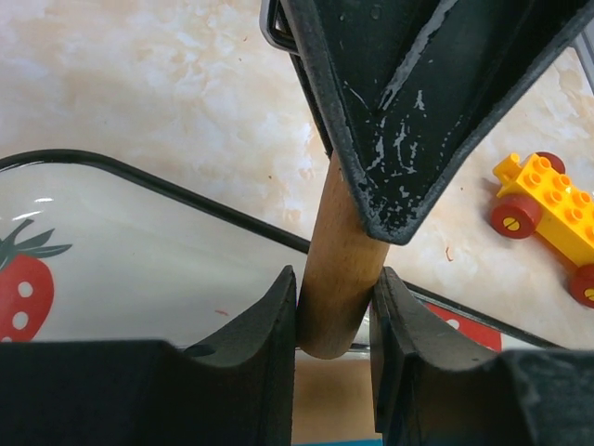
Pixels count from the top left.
Q1. Please report the distance between the lens and pixel (x=443, y=180). (in mm) No need to be exact.
A1. 91 millimetres.

Q2. What's the camera's distance to pixel (x=10, y=117), in mm? No need to be exact.
A2. The camera is 204 millimetres from pixel (x=10, y=117).

Q3. What is the distance between pixel (x=285, y=124) and pixel (x=10, y=117), measured point to point, in mm? No need to be exact.
A3. That's roughly 133 millimetres.

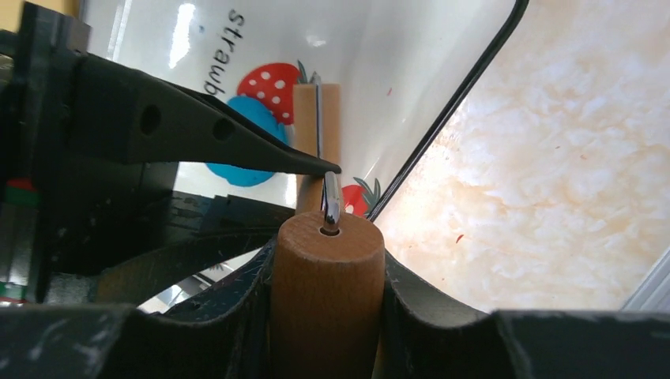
Q4. Please report the distance between the lens and pixel (x=347, y=286). (in mm) No need to be exact.
A4. 78 millimetres.

Q5. What's the camera's distance to pixel (x=591, y=121), in mm? No need to be exact.
A5. The camera is 228 millimetres from pixel (x=591, y=121).

Q6. What is the distance between pixel (x=295, y=155) and pixel (x=201, y=129), measured point to point, in mm? No need to be exact.
A6. That's roughly 52 millimetres.

